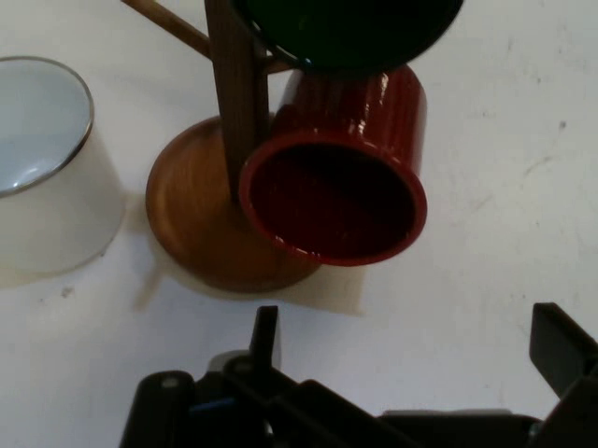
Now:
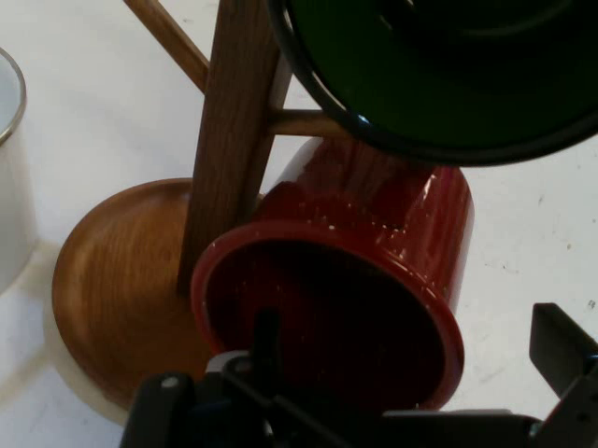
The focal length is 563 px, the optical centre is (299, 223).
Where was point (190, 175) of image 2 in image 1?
[217, 115]
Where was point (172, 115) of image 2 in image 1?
[187, 68]
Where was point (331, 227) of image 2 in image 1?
[316, 130]
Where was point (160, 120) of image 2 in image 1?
[179, 76]
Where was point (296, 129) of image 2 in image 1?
[279, 68]
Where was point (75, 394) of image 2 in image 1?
[187, 287]
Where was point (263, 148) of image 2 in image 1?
[262, 87]
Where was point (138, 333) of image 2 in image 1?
[216, 238]
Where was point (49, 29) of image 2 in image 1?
[68, 25]
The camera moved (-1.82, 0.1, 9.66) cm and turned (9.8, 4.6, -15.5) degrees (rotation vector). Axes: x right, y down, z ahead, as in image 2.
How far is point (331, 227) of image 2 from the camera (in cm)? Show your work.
Match in image 1: (316, 130)
Lens distortion: small
Corrected for the turn = (316, 130) rotated by (-9.8, -4.6, 15.5) degrees = (282, 228)
Shift in x = 282 - 331 = -49 px
Pixels from centre = 282 - 299 = -17 px
Depth = (focal length × move right - pixels from centre × move ahead) / shift = (563 × (-1.82) - (-17) × 9.66) / (-49) = (-1024.66 - (-164.22)) / (-49) = -860.44 / (-49) = 17.6 cm
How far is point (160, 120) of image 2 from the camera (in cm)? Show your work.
Match in image 1: (179, 76)
Lens distortion: small
Corrected for the turn = (179, 76) rotated by (-9.8, -4.6, 15.5) degrees = (167, 141)
Shift in y = 141 - 120 = 21 px
Pixels from centre = 141 - 223 = -82 px
Depth = (focal length × move down - pixels from centre × move ahead) / shift = (563 × 0.1 - (-82) × 9.66) / 21 = (56.3 - (-792.12)) / 21 = 848.42 / 21 = 40.4 cm
